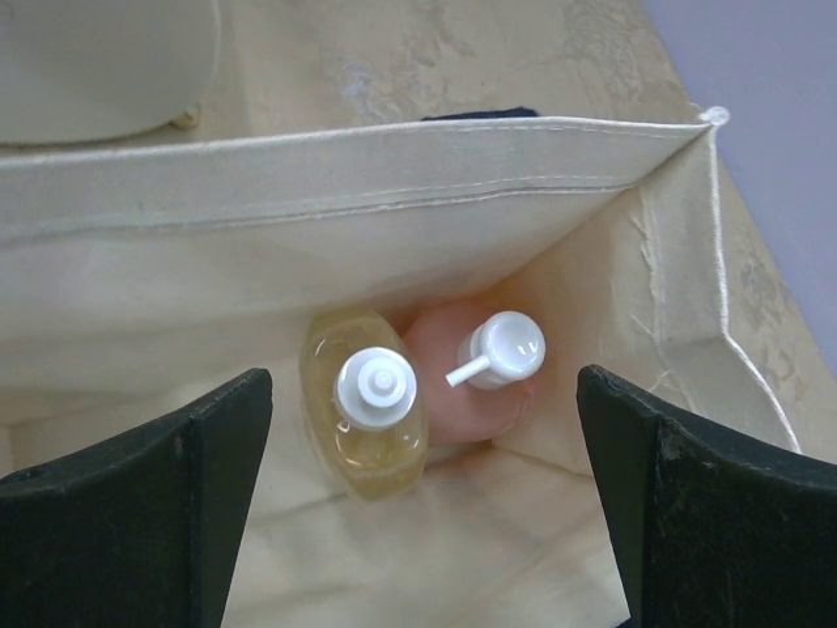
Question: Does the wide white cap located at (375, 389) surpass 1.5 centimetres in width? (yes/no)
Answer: yes

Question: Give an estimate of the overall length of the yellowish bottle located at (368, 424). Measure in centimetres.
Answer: 8.5 centimetres

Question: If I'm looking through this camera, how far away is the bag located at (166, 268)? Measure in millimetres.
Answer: 169 millimetres

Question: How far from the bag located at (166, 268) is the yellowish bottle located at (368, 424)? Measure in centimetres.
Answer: 8.7 centimetres

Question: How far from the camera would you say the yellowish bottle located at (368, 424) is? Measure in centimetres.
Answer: 18.8 centimetres

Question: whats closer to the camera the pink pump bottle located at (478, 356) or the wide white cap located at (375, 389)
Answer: the wide white cap

